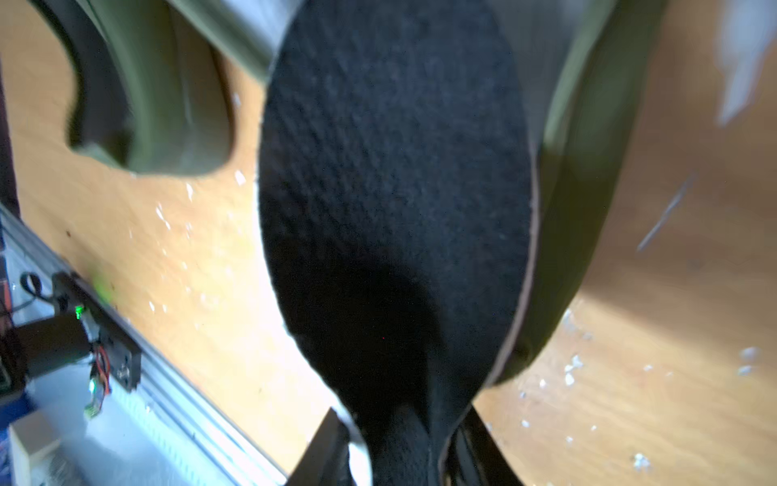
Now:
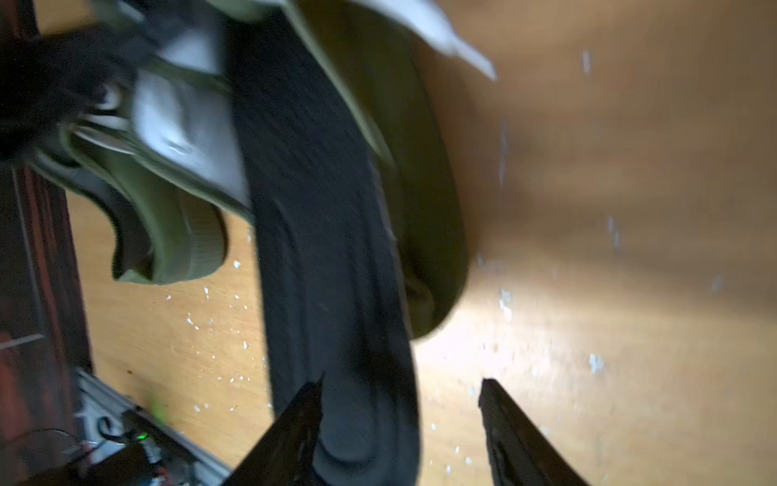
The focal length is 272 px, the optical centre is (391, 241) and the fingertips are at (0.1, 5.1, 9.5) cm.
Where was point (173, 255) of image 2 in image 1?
[161, 142]
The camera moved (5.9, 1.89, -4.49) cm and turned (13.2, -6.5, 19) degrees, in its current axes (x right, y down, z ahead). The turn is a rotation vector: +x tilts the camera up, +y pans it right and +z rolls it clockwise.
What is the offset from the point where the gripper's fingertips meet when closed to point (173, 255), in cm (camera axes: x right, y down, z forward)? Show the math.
Match in image 1: (161, 142)
Lens distortion: small
Without the rotation = (161, 142) rotated by (-13.2, 6.5, -19) degrees = (206, 278)
Shift in x = 206 - 173 = 33 px
Pixels from centre = 206 - 391 = -185 px
Depth = (focal length * move right - pixels from centre * move ahead) / shift = (272 * 5.9 - (-185) * (-4.49)) / 33 = (1604.8 - 830.65) / 33 = 774.15 / 33 = 23.5 cm
Right of the camera = (x - centre x) * depth / focal length = (173 - 391) * 23.5 / 272 = -18.8 cm
Down from the camera = (y - centre y) * depth / focal length = (255 - 241) * 23.5 / 272 = 1.2 cm
From the fingertips = (right, down, depth) - fingertips = (-18.8, 1.2, 23.5) - (0.1, 5.1, 9.5) = (-18.9, -3.9, 14.0) cm
Between the fingers? no
